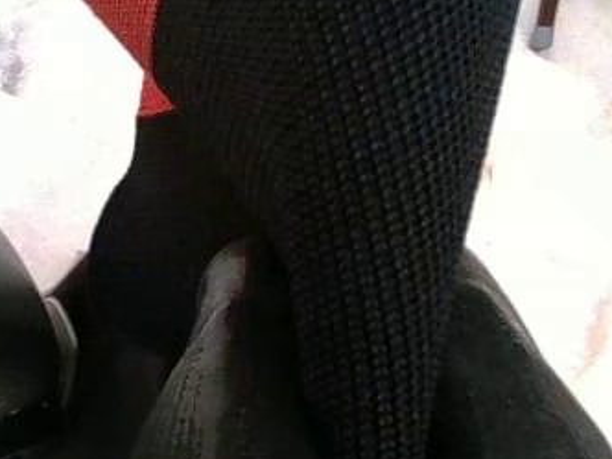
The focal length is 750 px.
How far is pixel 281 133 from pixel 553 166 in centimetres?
94.5

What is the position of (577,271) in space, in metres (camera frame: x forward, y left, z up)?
(0.919, -0.315, -0.052)

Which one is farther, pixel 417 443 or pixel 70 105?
pixel 70 105

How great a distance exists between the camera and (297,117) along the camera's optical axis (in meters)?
0.062

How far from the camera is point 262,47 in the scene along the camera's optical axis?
0.064 metres

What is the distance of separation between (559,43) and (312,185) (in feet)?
3.417

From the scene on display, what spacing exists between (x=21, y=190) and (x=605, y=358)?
67.5 centimetres

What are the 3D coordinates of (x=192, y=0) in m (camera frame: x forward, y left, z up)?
(0.071, 0.011, 0.022)

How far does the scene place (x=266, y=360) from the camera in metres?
0.062

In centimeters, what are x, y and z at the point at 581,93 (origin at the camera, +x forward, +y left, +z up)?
(100.7, -34.5, 17.1)

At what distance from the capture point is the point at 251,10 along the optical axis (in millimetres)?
65

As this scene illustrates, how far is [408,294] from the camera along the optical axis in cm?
5.9

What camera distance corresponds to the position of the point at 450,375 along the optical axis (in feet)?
0.203

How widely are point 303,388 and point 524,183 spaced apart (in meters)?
0.915

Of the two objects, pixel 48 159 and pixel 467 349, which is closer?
pixel 467 349

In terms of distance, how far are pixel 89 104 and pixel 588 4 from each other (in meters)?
0.683

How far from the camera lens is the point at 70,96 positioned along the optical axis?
78.2 cm

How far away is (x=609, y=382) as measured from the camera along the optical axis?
0.883 meters

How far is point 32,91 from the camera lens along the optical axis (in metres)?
0.770

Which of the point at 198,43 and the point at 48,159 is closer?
the point at 198,43
